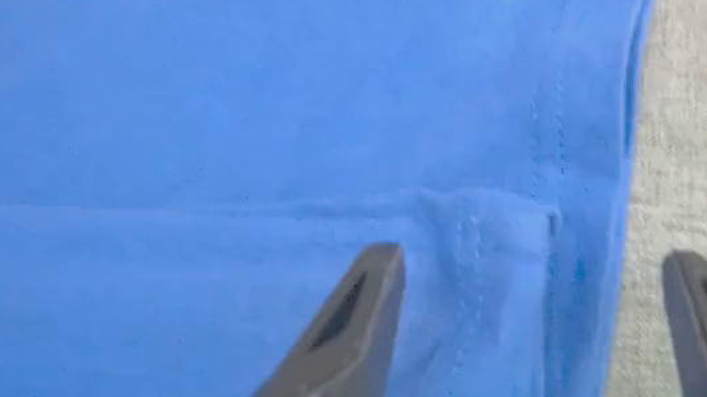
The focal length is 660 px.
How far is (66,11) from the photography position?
187 mm

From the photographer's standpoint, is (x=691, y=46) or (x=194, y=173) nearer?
(x=691, y=46)

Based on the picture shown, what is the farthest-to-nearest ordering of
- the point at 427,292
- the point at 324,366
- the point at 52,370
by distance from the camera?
the point at 52,370
the point at 427,292
the point at 324,366

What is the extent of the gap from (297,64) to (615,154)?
2.90 inches

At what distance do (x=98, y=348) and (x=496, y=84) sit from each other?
3.65 inches

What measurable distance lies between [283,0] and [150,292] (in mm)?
72

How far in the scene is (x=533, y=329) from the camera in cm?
10.8

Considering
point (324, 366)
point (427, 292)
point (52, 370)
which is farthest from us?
point (52, 370)

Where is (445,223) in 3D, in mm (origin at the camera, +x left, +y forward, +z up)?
(-17, 121, -5)

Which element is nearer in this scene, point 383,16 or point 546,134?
point 546,134

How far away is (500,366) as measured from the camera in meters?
0.108

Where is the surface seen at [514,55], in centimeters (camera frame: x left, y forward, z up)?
(-3.3, 13.3, 3.0)

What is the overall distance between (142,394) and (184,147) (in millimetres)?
53

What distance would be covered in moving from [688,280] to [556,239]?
0.030 metres

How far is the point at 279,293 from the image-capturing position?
5.11 inches

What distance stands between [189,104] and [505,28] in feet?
0.240

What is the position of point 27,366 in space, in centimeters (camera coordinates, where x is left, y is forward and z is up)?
(6.2, 14.4, -3.3)

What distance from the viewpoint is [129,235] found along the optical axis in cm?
14.6

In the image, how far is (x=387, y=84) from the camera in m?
0.143

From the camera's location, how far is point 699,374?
0.253ft

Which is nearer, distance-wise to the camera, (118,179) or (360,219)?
(360,219)

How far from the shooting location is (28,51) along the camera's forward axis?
0.612 ft

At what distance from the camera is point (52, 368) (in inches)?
5.58
